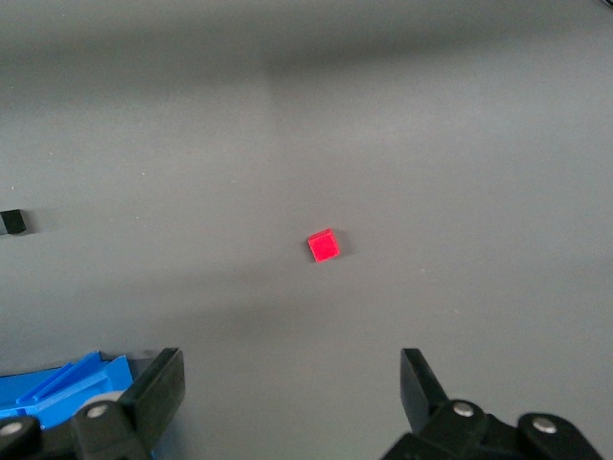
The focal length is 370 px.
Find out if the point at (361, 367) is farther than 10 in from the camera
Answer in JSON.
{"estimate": true}
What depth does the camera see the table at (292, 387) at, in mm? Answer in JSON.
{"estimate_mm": 627}
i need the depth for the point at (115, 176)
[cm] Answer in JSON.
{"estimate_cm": 57.4}
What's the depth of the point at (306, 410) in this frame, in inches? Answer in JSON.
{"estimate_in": 25.0}
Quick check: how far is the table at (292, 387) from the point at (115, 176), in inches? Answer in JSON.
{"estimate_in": 17.6}
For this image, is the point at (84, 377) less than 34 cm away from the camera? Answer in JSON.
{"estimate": false}
